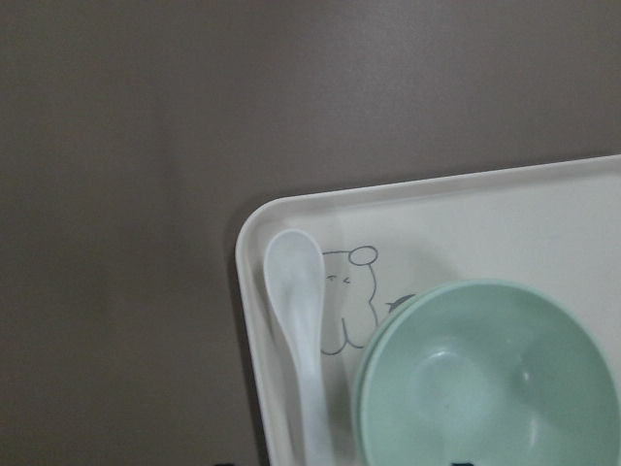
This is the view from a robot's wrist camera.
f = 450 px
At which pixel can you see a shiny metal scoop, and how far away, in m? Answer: Shiny metal scoop not found.
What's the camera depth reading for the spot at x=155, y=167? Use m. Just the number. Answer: 0.274
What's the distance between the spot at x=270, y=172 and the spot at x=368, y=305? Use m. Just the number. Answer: 0.104
